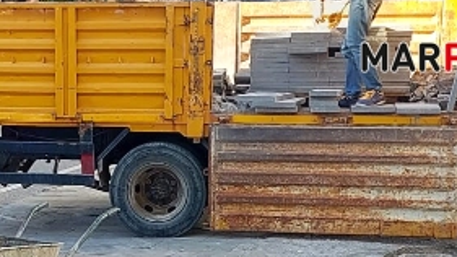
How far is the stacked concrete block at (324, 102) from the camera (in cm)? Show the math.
Edges: (308, 94), (341, 94)
True size ≈ 29.4 cm
Size in the image = 341 − 308 = 33 px
Focal length ≈ 1090 px
Distance = focal length × true size ÷ size in the image = 1090 × 29.4 ÷ 33 = 971.1 cm
